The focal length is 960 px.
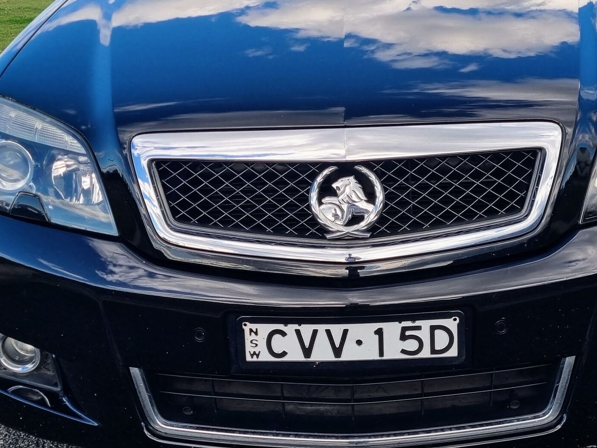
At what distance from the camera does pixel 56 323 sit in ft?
6.12

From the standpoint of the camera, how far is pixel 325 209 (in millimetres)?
1761

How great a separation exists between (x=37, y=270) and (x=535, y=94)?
40.2 inches

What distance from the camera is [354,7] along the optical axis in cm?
230

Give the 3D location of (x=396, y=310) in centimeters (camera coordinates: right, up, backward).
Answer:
(17, -15, -172)

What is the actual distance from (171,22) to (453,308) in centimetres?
104

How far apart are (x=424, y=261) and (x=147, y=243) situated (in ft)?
1.70

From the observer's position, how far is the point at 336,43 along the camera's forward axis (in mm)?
2070

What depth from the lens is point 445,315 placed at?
173 centimetres

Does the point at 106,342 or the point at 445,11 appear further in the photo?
the point at 445,11

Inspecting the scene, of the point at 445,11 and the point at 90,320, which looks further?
the point at 445,11

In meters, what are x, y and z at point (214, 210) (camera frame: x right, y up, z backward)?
(-0.16, 0.03, -1.82)

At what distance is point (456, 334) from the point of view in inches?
68.6

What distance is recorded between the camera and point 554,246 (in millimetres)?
1761

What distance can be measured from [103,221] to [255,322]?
0.36 meters

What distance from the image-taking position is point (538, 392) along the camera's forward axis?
184cm

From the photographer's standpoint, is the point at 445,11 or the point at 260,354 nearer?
the point at 260,354

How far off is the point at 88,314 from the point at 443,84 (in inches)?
32.0

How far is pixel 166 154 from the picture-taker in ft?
6.03

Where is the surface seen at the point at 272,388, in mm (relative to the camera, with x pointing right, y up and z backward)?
(-48, -307, -1832)

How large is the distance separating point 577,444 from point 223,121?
3.04 ft
